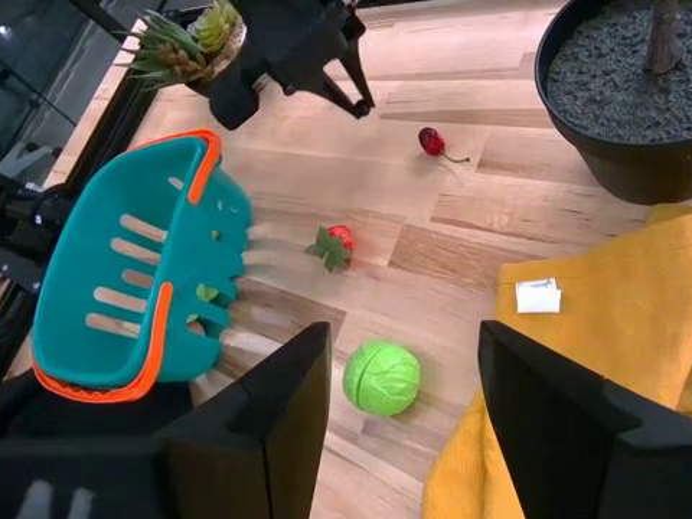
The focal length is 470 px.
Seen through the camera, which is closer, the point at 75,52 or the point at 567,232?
the point at 567,232

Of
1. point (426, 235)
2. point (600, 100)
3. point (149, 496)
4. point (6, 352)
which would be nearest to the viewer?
point (149, 496)

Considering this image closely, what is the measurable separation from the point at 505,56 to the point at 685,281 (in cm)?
24.9

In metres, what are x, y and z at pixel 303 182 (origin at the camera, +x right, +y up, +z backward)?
(-0.041, 0.075, -0.461)

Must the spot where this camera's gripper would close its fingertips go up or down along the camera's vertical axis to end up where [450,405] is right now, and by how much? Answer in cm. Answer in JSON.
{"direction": "down", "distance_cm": 7.8}

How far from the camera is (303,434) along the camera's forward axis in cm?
7.9

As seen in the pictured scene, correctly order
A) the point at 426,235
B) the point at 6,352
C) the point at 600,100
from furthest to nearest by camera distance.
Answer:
the point at 6,352 > the point at 426,235 > the point at 600,100

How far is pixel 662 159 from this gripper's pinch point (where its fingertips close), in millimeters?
185

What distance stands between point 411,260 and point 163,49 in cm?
36.7

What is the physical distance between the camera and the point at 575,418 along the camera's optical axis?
0.064m

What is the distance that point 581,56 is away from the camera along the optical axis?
10.22 inches

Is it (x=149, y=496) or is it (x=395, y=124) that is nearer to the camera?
(x=149, y=496)

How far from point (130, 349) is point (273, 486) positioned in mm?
452

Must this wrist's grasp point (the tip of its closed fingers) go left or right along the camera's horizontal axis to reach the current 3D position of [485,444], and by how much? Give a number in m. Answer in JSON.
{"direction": "right", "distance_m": 0.065}

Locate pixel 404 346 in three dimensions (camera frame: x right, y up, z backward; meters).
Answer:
(0.043, -0.063, -0.339)

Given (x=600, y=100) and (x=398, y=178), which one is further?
(x=398, y=178)

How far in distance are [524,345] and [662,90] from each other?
0.215m

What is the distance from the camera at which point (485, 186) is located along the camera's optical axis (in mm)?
355

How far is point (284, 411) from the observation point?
68 mm

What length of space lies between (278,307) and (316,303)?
3.9cm

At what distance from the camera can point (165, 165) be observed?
1.546 feet

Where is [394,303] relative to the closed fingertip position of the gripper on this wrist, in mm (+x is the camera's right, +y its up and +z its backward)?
(22, -15, -249)

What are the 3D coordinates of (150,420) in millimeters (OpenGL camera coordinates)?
(-176, -145, -428)

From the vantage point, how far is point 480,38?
1.358 feet

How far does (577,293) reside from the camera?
0.272 m

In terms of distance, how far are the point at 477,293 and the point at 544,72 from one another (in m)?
0.147

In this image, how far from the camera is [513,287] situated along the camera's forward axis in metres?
0.299
